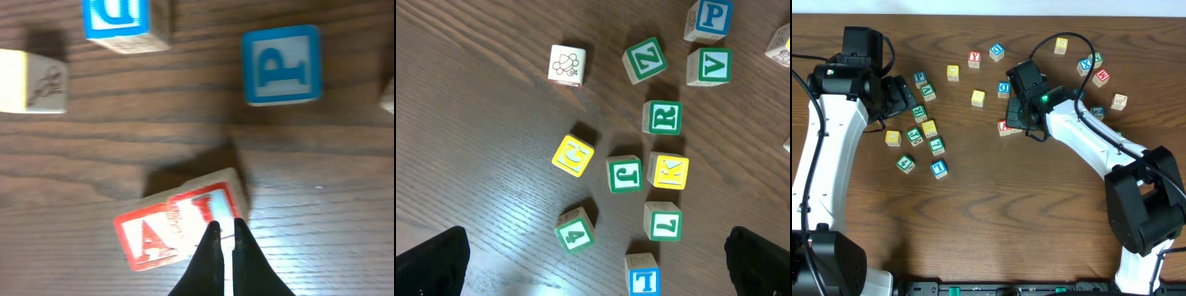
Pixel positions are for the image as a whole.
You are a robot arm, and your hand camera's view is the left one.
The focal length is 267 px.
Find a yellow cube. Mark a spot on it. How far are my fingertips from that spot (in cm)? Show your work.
Where the fingertips would meet: at (219, 244), depth: about 9.5 cm
Yellow cube: at (16, 80), depth: about 12.8 cm
Ahead = object depth - fingertip depth = 12.8 - 9.5 = 3.3 cm
Right of the fingertips: about -9.8 cm
Down from the fingertips: about -6.7 cm
Total distance = sqrt(ahead^2 + right^2 + down^2) = sqrt(3.3^2 + (-9.8)^2 + (-6.7)^2) = 12.3 cm
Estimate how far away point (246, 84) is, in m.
0.111
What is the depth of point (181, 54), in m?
0.145
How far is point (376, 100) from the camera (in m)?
0.132
